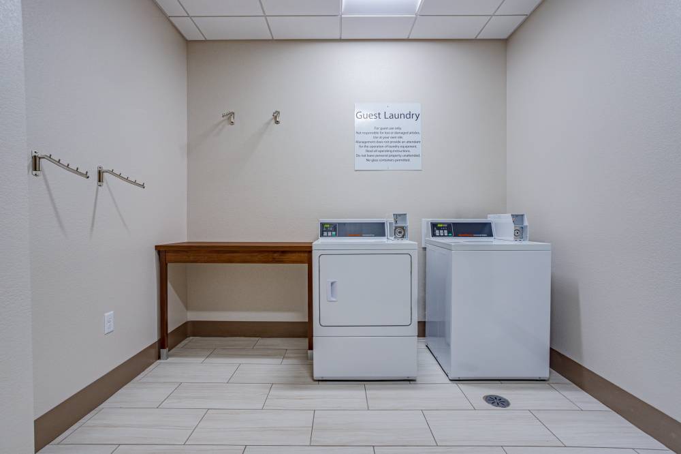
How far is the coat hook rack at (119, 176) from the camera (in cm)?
183.1
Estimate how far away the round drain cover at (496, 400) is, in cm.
186.4
